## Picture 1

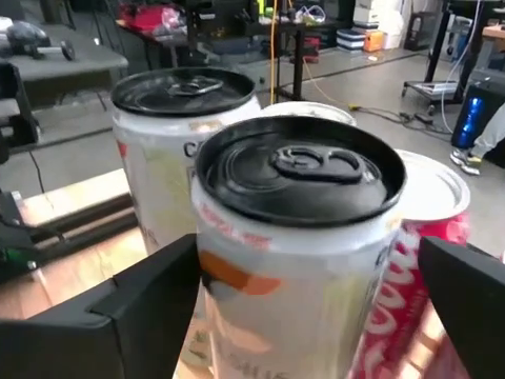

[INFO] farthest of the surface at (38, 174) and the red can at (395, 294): The surface at (38, 174)
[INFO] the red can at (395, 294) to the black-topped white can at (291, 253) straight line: 8.2cm
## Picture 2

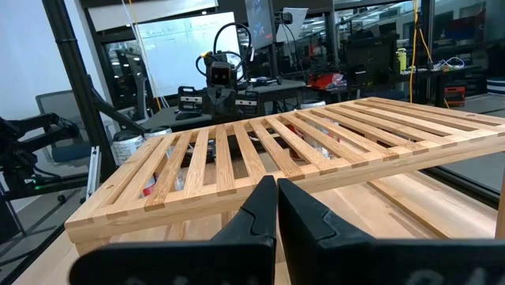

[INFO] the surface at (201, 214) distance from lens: 16.7cm
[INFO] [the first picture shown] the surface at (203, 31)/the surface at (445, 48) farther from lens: The surface at (445, 48)
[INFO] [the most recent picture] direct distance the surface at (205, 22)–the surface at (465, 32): 384.5cm
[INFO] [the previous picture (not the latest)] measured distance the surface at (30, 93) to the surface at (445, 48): 401.2cm
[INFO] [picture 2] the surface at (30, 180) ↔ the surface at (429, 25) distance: 407.8cm
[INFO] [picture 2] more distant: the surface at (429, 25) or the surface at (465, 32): The surface at (465, 32)
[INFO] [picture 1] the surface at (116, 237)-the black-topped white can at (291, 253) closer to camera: The black-topped white can at (291, 253)
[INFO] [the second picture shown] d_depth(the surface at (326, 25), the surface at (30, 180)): 268.8cm
